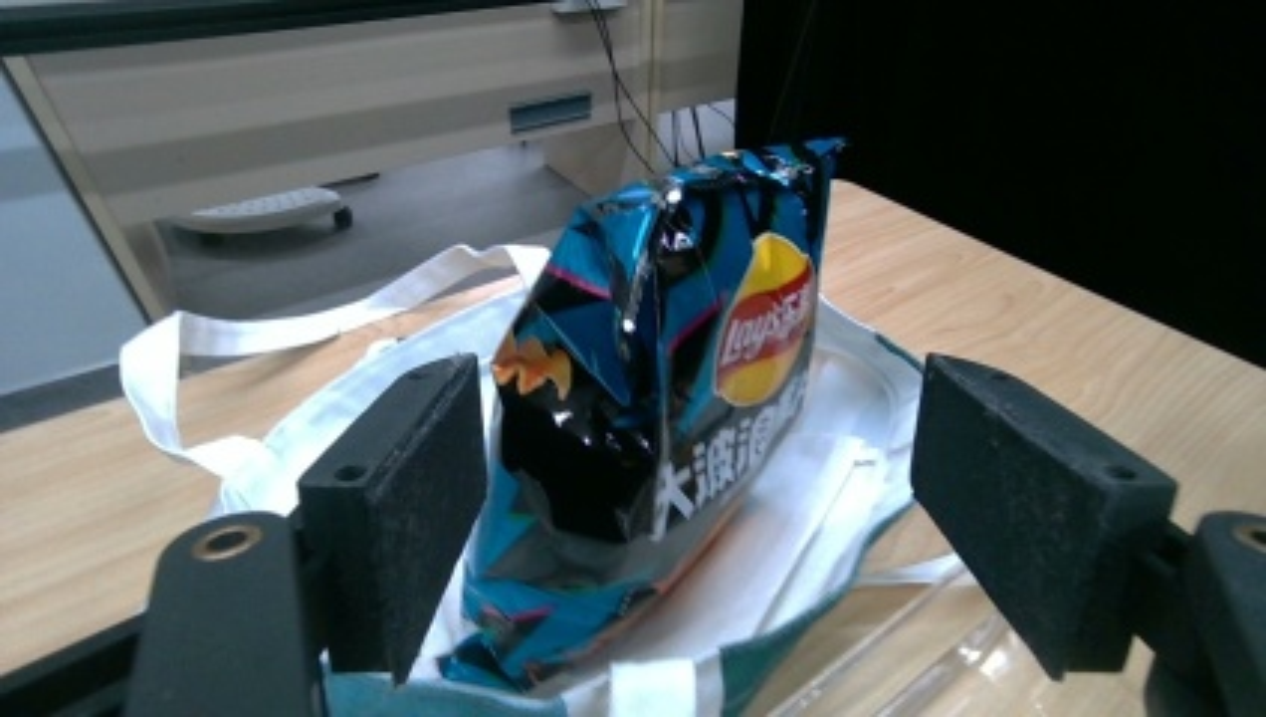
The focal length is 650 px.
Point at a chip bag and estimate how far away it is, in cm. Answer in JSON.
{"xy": [658, 351], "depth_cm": 17.5}
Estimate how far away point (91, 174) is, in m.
1.09
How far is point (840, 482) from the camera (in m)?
0.28
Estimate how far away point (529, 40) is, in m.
1.36
